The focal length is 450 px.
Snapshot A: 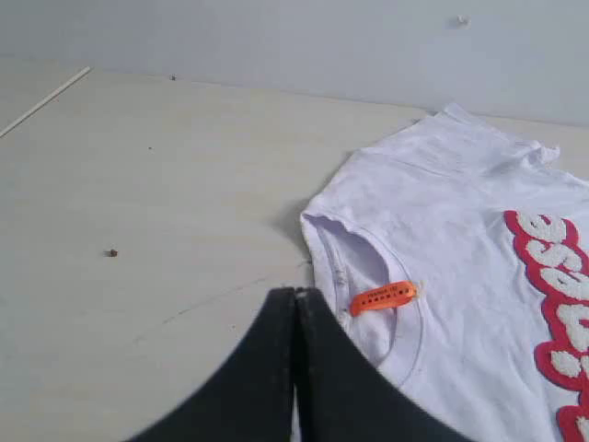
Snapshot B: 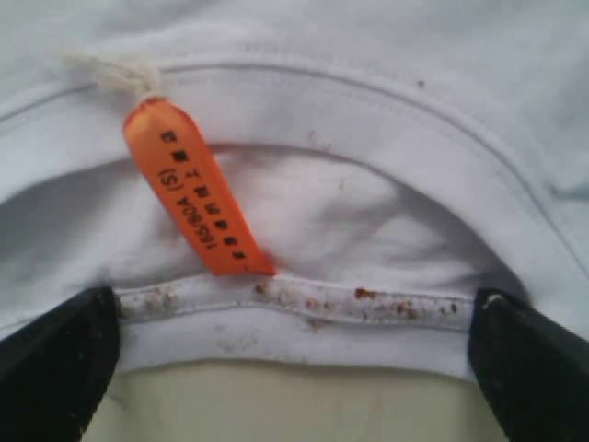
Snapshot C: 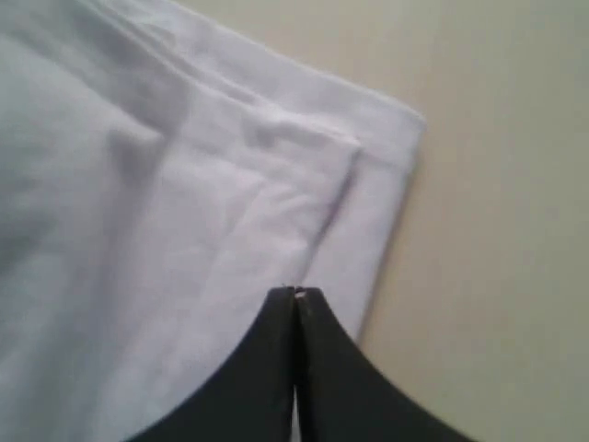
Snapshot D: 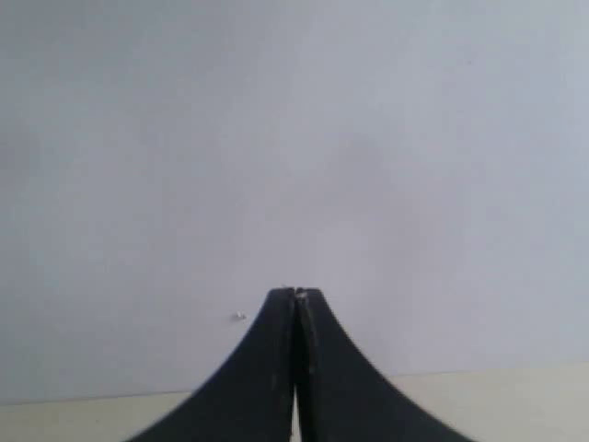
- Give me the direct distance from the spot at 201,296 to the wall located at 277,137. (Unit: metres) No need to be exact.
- 0.25 metres
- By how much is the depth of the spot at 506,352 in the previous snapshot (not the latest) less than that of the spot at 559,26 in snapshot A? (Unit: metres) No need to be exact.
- 0.44 metres
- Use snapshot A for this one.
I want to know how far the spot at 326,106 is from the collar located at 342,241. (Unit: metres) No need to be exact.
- 0.30 metres
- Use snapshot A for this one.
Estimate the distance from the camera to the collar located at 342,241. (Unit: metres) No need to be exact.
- 0.40 metres
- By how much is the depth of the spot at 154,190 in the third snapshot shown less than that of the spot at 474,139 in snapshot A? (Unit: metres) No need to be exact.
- 0.44 metres
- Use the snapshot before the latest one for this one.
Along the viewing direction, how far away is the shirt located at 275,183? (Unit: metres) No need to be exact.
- 0.15 metres
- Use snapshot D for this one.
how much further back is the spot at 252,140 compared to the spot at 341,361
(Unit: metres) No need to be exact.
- 0.48 metres
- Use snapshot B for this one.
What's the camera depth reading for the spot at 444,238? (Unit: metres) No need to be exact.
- 0.11 metres
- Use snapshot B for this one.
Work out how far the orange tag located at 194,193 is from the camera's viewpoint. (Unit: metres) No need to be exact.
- 0.10 metres
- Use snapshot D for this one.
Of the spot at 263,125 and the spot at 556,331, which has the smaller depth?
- the spot at 263,125
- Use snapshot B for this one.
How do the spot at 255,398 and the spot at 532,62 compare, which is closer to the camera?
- the spot at 532,62
